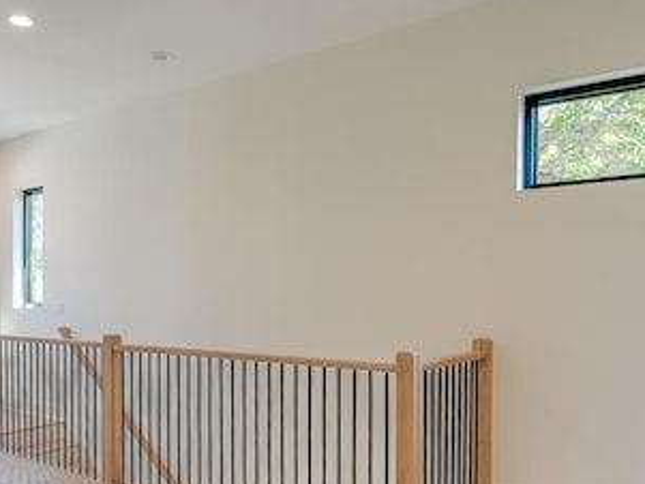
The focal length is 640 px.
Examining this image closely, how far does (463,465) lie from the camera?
11.5 feet

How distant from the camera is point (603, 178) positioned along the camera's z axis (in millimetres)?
3496

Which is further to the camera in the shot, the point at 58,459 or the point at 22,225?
the point at 22,225

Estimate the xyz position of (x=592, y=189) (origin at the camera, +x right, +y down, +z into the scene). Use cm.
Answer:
(138, -25, 347)

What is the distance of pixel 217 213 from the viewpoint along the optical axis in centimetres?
507

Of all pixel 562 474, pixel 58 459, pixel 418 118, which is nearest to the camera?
pixel 562 474

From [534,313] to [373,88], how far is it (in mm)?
1758

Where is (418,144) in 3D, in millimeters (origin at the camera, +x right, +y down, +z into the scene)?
(575, -583, 4064)

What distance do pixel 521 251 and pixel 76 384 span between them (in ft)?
12.5

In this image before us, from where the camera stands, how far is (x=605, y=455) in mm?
3314

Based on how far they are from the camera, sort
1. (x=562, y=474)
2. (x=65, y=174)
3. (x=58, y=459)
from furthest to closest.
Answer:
(x=65, y=174) > (x=58, y=459) > (x=562, y=474)

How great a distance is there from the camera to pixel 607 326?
11.1 ft

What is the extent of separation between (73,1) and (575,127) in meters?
2.87

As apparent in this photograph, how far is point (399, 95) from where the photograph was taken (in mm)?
4170

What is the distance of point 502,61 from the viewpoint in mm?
3798

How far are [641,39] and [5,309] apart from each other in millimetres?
6312

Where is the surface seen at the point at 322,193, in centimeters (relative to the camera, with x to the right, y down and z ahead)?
(-2, -32, 448)

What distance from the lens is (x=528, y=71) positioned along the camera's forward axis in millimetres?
3708

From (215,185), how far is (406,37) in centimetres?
184

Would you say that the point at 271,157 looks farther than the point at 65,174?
No

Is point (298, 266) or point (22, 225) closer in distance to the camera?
point (298, 266)

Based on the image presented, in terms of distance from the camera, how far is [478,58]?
3881 mm

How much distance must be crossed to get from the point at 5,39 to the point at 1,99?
142 centimetres
